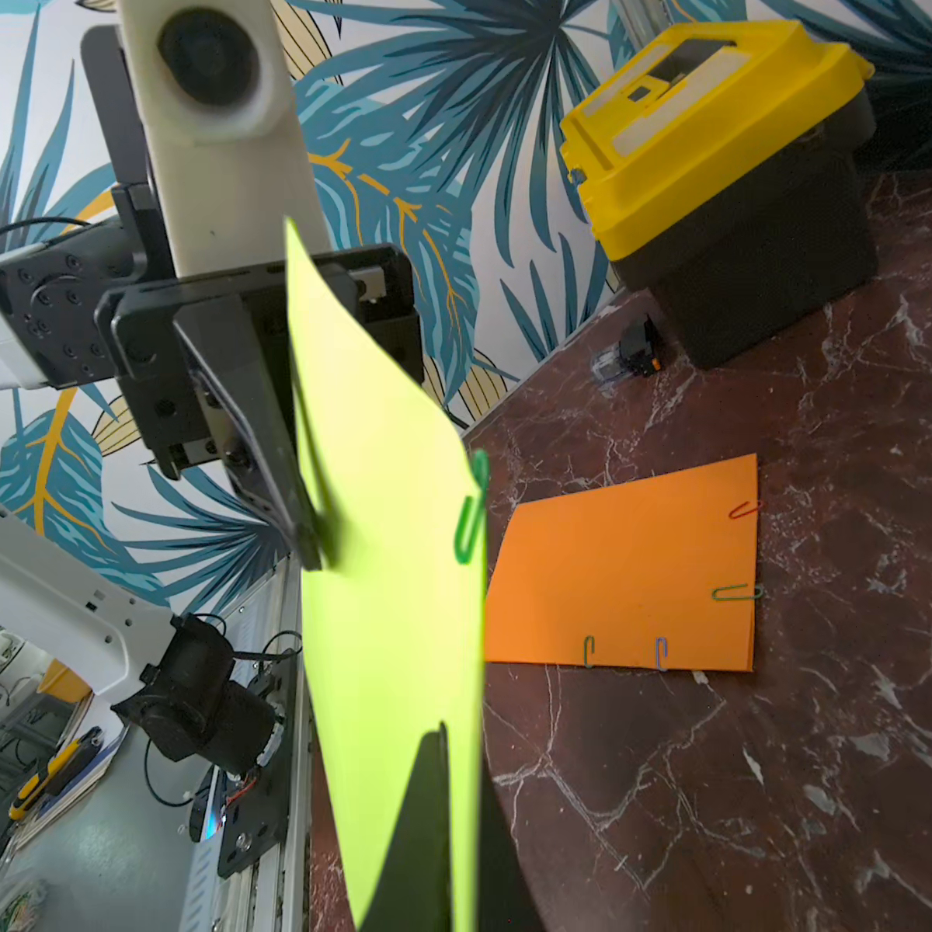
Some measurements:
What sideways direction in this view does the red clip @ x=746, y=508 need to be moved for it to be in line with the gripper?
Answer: left
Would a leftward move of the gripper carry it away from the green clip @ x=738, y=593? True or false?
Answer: true
